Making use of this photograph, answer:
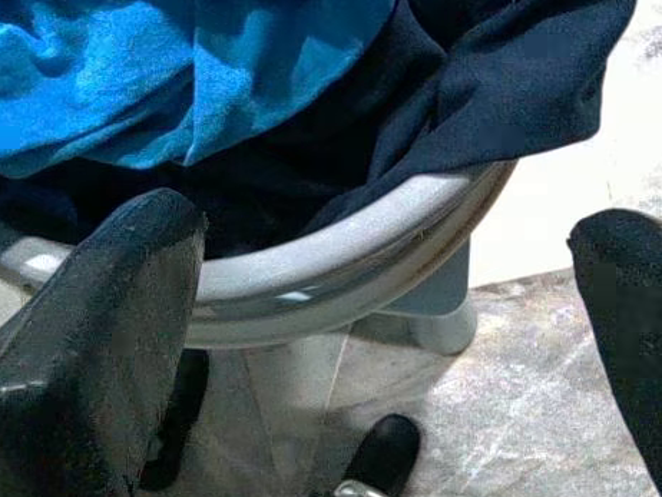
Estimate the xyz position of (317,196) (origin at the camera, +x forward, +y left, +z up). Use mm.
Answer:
(250, 6, 23)

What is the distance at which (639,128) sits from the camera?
74.0 cm

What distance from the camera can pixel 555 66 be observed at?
183mm

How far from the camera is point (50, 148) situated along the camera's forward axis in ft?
0.647

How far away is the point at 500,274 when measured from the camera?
2.388 feet

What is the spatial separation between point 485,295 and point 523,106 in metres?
0.569

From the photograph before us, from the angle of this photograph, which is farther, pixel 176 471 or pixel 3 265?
pixel 176 471

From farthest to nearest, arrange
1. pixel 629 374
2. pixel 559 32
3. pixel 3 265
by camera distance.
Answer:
pixel 3 265 → pixel 559 32 → pixel 629 374

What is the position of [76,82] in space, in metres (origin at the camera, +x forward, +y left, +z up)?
(0.195, 0.087, 0.057)

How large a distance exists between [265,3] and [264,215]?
0.092 metres

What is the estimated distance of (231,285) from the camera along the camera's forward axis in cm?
19.1

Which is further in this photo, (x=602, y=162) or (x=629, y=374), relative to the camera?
(x=602, y=162)

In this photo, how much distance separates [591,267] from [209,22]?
5.91 inches

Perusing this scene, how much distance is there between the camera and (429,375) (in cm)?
71.8

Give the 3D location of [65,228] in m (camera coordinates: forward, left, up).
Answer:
(0.226, 0.103, 0.008)

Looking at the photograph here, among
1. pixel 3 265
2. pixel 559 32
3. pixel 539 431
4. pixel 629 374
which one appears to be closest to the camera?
pixel 629 374

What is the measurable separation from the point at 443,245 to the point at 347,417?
465 millimetres

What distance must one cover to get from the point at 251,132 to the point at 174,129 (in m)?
0.028

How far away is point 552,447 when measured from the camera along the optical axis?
0.678 m

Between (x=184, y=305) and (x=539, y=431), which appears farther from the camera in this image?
(x=539, y=431)

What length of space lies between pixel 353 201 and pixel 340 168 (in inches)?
0.87

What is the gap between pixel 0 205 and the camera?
0.707ft

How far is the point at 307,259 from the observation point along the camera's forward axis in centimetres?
18.9
